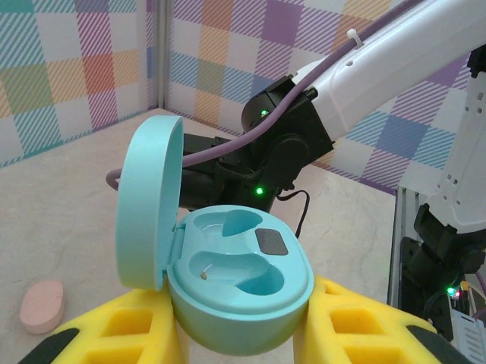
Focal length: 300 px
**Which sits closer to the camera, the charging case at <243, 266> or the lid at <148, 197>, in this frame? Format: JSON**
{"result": "lid"}

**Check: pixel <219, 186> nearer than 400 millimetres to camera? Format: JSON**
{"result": true}

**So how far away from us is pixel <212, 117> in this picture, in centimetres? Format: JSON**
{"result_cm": 91}

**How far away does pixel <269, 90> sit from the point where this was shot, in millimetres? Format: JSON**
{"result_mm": 281}

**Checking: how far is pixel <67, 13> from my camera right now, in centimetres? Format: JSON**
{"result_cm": 60}

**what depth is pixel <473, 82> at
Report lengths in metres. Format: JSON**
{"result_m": 0.31}

